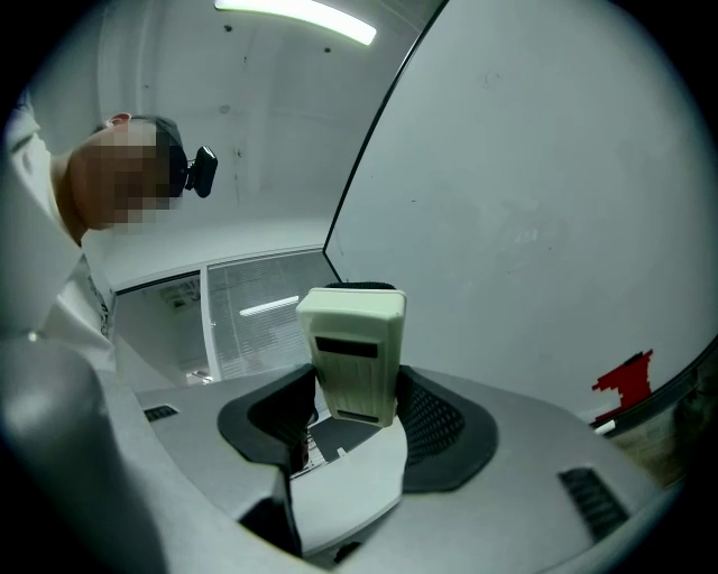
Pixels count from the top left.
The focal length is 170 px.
please estimate depth for the eraser near (349, 353) -> roughly 9 cm
please estimate depth for the surface at (305, 198) -> roughly 220 cm
please estimate depth for the surface at (261, 203) -> roughly 183 cm
please estimate depth for the surface at (300, 188) -> roughly 227 cm
please estimate depth for the surface at (275, 276) -> roughly 136 cm
please estimate depth for the surface at (505, 193) -> roughly 22 cm
